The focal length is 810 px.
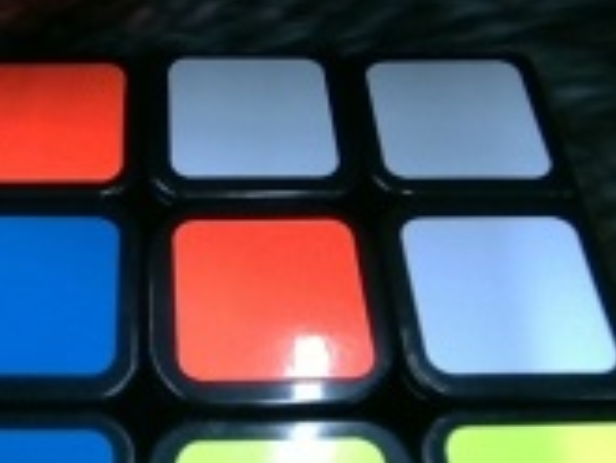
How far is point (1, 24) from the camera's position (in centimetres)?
8.8

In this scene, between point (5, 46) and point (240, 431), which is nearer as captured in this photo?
point (240, 431)

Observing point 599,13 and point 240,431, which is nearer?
point 240,431

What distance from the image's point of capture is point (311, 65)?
3.72 inches

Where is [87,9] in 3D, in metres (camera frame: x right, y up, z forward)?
(-0.025, 0.025, 0.090)

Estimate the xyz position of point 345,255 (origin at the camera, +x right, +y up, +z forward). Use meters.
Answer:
(0.003, -0.002, 0.079)

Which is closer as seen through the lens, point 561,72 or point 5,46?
point 5,46

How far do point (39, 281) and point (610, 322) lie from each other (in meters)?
0.052

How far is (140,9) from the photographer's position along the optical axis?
0.300 ft

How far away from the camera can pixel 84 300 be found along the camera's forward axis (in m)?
0.072

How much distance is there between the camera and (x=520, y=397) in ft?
0.237

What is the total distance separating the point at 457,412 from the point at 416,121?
1.30 inches

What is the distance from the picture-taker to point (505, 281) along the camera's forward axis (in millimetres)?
79

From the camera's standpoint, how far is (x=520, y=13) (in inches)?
3.91

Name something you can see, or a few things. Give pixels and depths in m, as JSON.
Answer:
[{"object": "puzzle cube", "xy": [278, 382], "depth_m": 0.070}]

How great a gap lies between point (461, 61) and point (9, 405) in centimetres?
6.3

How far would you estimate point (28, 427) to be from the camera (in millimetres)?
64
